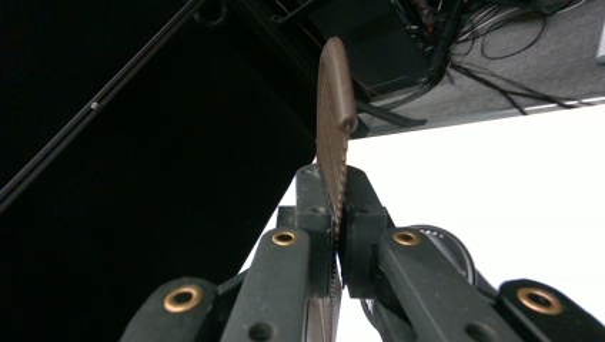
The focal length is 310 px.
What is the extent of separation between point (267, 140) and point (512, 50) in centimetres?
117.8

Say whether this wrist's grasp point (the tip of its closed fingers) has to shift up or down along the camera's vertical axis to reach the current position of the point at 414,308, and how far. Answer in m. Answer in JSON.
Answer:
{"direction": "down", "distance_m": 0.019}

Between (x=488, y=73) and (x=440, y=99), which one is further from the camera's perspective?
(x=440, y=99)

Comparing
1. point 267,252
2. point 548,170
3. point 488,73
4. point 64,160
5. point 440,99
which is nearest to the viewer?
point 267,252

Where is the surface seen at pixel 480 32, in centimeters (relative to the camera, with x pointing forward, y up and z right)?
(161.4, 72.7, 93.4)

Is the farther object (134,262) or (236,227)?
(236,227)

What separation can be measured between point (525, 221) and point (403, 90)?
59.69 inches

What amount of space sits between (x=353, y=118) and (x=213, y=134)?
1.25m

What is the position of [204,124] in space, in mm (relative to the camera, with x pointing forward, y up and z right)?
(1231, 182, -386)

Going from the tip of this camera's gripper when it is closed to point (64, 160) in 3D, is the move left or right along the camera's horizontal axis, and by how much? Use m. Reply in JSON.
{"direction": "left", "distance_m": 0.712}

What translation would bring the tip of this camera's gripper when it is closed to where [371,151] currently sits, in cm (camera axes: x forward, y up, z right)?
(43.9, 4.0, 11.5)

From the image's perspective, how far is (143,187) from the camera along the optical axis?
1064 millimetres

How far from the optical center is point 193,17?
3.955 ft

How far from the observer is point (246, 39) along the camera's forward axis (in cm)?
137.0

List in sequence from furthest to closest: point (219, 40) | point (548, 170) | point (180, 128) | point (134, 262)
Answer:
point (219, 40) → point (180, 128) → point (134, 262) → point (548, 170)

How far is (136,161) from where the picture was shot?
3.441 feet

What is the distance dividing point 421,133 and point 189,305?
1.623ft

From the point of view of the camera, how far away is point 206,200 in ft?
4.01

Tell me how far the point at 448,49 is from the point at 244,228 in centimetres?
136.9

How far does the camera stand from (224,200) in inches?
50.40

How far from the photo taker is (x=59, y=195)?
0.90 m

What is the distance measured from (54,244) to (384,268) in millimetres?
1121

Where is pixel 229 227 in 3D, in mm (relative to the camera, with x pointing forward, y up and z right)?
(1289, -236, -303)

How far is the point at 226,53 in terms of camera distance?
1.30 m

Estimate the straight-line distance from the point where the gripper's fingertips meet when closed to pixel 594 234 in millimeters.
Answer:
271

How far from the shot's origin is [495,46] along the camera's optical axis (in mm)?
1474

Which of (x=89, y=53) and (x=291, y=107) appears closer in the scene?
(x=89, y=53)
